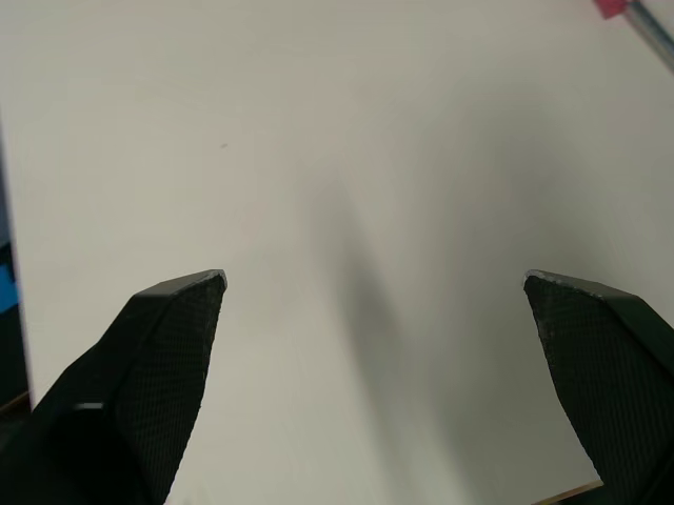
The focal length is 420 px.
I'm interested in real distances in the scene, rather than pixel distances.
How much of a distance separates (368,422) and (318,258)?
7.2cm

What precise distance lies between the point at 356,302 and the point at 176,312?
114mm

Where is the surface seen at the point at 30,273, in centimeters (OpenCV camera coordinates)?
(-16.2, 1.2, 21.5)

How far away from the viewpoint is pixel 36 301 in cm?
20.8

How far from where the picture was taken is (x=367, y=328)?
176mm

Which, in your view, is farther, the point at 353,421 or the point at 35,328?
the point at 35,328

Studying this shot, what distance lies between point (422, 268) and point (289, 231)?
6.3 cm

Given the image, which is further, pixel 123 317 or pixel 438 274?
pixel 438 274

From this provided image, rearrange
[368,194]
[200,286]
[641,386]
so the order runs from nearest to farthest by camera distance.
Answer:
[641,386] → [200,286] → [368,194]

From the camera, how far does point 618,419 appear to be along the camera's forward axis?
2.64 inches

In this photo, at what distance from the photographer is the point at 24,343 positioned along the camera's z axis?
201 millimetres

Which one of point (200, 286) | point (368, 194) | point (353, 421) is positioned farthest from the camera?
point (368, 194)

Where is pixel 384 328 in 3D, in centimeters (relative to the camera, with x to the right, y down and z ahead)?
(1.9, 3.3, 17.5)

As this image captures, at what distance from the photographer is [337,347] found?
175mm

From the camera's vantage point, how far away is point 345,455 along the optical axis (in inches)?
6.36

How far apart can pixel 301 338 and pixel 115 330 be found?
0.12 m

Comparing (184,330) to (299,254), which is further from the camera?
(299,254)

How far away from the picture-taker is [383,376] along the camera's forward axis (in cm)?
16.9

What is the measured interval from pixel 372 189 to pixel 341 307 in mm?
57

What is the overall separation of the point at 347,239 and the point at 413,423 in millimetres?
82

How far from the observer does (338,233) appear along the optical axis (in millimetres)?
191

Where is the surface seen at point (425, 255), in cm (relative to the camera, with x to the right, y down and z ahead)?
(3.7, 0.2, 18.2)

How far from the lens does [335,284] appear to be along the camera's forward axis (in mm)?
184
